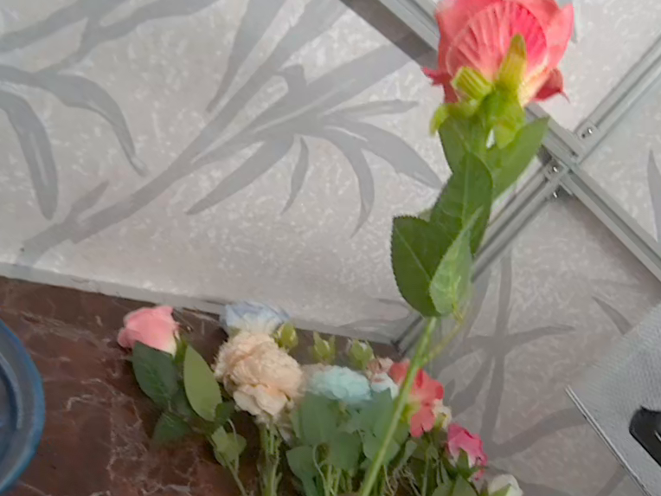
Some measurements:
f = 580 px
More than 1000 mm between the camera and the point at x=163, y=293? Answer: No
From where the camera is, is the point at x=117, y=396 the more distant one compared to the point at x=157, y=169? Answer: No
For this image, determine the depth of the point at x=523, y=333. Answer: About 872 mm
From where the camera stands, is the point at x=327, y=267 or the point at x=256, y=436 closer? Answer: The point at x=256, y=436
